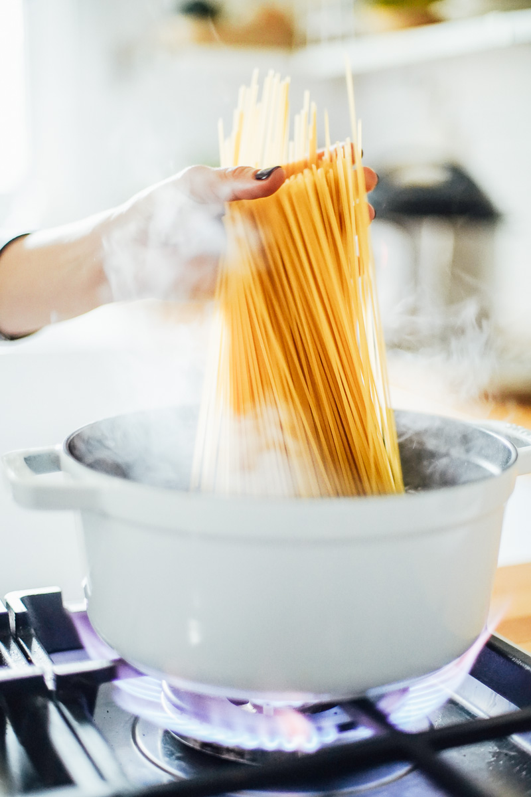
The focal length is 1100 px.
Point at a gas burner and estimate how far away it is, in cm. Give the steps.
Pixel: (226, 757)
Edges: (135, 742), (409, 772)
Apparent size = √((409 - 135)² + (772 - 742)²) = 276 px
True size ≈ 15.5 cm
Depth = focal length · true size / apparent size = 1100 · 15.5 / 276 = 61.8 cm
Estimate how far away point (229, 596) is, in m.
0.572
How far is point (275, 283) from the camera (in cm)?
68.4
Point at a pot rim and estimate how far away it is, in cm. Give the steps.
Pixel: (294, 511)
Edges: (83, 509), (504, 502)
Apparent size = √((504 - 83)² + (509 - 502)²) = 421 px
True size ≈ 21.3 cm
Depth = focal length · true size / apparent size = 1100 · 21.3 / 421 = 55.7 cm
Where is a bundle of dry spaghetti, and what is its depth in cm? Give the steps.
Pixel: (297, 321)
Edges: (287, 82), (300, 493)
Apparent size = √((300 - 287)² + (493 - 82)²) = 411 px
True size ≈ 25.4 cm
Depth = focal length · true size / apparent size = 1100 · 25.4 / 411 = 68.0 cm
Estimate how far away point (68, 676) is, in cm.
65.0
